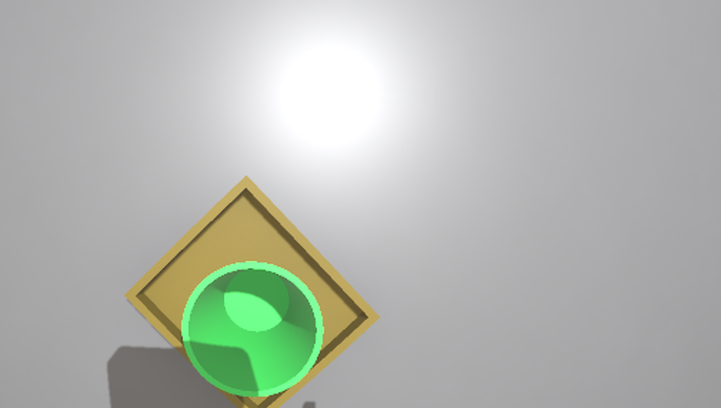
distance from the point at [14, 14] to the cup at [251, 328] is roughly 11 in
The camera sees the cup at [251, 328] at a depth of 10 in.
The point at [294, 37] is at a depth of 11 in.
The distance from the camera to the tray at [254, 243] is 11 in.
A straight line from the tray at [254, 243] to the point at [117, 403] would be 6 in long.
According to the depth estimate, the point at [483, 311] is 12 in from the camera.
